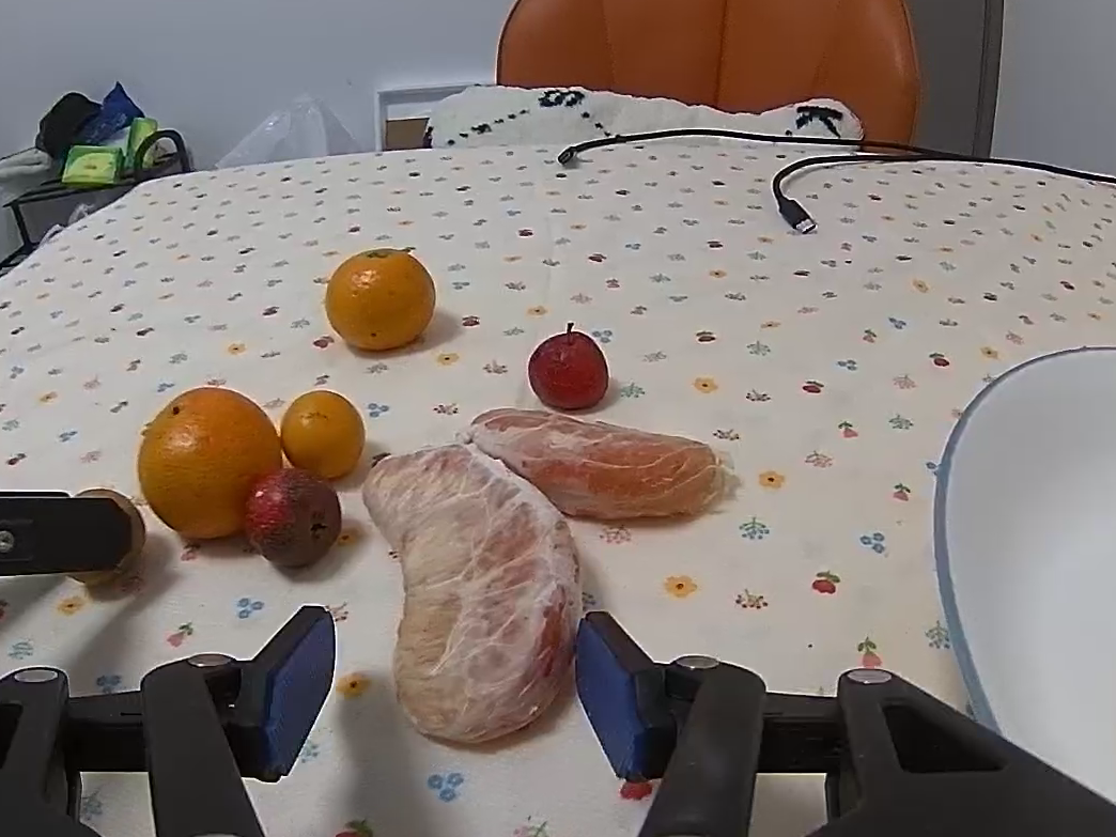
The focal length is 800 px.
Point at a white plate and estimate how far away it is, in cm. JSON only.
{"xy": [1110, 502], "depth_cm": 16.7}
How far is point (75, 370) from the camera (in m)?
0.312
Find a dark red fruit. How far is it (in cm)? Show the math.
Pixel: (290, 507)
Edge pixels: (293, 468), (293, 567)
Size in the image = 567 − 468 = 99 px
True size ≈ 2.5 cm
Distance from the camera = focal length × true size ÷ size in the image = 800 × 2.5 ÷ 99 = 20.2 cm
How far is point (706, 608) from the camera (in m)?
0.180
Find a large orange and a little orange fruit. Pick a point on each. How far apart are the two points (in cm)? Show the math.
Large orange: at (206, 445), depth ≈ 20.4 cm
Little orange fruit: at (320, 425), depth ≈ 22.4 cm
Offset across the image ≈ 2.8 cm
Depth offset = 22.4 − 20.4 = 2.0 cm
Distance = √(offset across the image² + depth offset²) = √(2.8² + 2.0²) = 3.4 cm
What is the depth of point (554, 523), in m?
0.174
